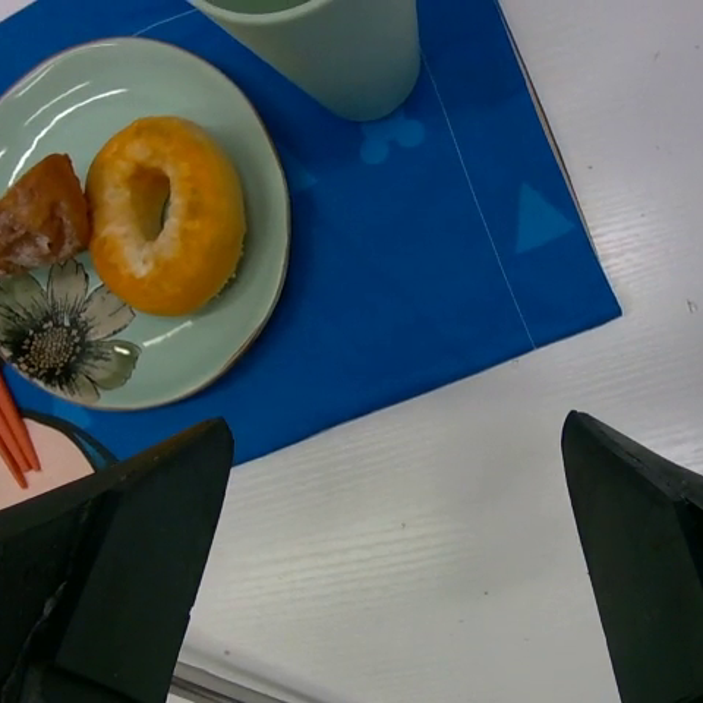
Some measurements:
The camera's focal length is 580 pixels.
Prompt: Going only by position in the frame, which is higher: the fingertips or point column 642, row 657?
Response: the fingertips

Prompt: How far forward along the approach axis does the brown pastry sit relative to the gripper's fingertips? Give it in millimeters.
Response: 135

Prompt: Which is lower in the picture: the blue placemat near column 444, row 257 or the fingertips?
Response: the fingertips

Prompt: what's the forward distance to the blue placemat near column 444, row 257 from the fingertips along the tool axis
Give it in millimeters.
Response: 153

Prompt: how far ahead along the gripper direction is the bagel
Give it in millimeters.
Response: 183

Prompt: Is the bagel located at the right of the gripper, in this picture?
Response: nope

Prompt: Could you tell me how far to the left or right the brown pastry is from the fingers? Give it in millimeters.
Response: left: 169

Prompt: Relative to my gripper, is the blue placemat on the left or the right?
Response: right

